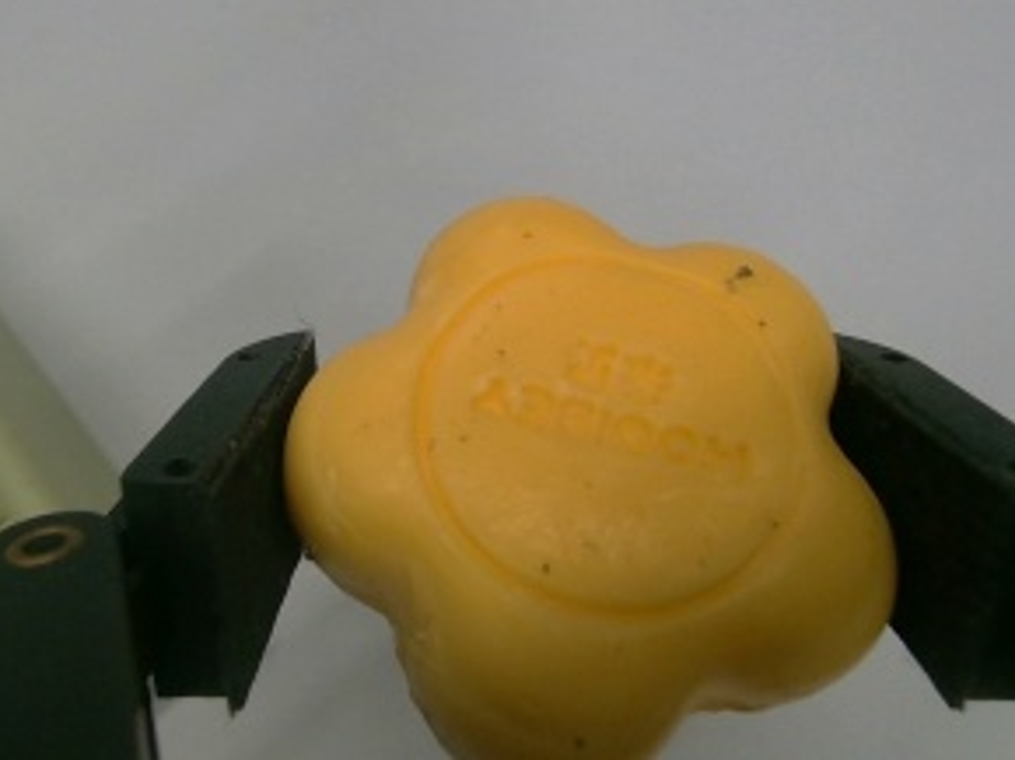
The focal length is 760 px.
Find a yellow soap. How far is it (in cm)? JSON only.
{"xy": [579, 495], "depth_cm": 6.5}
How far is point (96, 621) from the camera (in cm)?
5.7
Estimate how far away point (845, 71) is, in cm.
18.5
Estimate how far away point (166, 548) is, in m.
0.066
